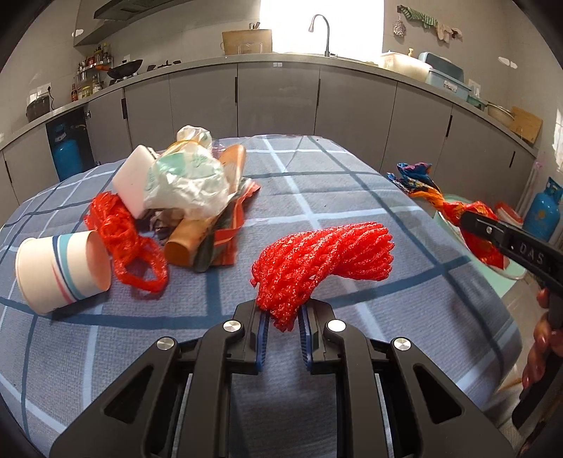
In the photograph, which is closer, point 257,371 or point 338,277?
point 257,371

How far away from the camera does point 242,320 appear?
8.3cm

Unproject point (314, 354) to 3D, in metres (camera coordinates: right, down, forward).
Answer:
(0.011, 0.042, 0.066)

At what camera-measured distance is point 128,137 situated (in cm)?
113.3

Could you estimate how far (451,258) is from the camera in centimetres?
18.7

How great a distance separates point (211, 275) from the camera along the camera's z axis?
0.547 ft

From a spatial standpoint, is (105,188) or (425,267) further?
(105,188)

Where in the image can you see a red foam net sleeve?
[324, 261]

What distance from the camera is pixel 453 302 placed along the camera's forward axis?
5.65 inches

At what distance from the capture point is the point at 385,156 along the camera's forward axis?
1.132m

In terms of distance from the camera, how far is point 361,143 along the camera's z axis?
1.104m

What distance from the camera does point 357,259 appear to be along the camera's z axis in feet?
0.383

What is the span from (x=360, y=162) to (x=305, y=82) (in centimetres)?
82.6

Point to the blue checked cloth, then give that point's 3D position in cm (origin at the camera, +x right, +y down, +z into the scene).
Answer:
(317, 197), at (4.4, -4.2, 26.6)

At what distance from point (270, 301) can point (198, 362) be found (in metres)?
0.040

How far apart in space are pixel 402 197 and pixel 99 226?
1.209 ft

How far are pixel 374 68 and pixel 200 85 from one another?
37.06 inches

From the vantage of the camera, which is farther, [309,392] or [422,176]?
[422,176]

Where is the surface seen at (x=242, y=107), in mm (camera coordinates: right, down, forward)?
(-217, -675, 1037)
